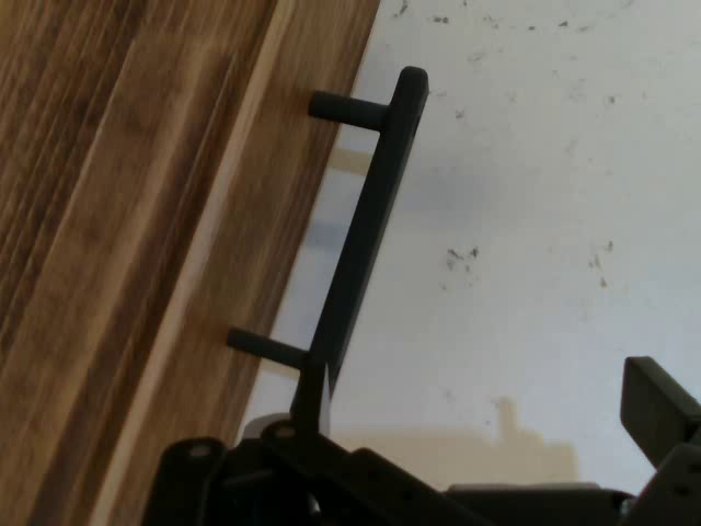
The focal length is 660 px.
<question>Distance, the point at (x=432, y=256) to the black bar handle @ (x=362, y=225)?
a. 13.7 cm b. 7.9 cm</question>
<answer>b. 7.9 cm</answer>
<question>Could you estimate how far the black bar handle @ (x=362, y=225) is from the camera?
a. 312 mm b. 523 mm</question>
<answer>a. 312 mm</answer>
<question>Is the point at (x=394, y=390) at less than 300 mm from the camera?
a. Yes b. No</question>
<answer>b. No</answer>
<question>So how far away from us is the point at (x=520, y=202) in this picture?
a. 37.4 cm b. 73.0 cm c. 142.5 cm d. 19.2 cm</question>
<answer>a. 37.4 cm</answer>
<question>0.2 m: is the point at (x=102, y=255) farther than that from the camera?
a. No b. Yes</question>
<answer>b. Yes</answer>
